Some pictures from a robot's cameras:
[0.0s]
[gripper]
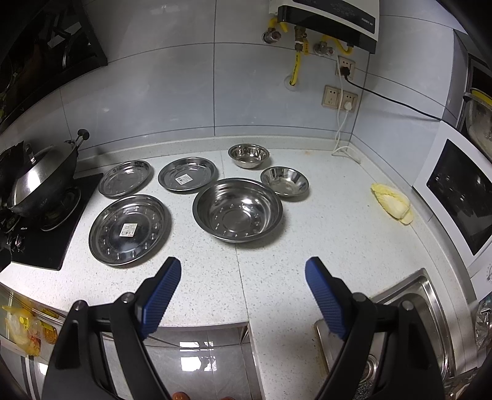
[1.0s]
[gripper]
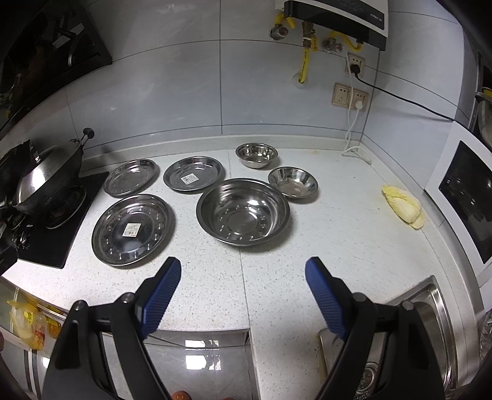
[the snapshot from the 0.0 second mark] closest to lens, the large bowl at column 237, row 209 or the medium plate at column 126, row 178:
the large bowl
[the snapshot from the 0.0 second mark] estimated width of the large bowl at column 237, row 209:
188 millimetres
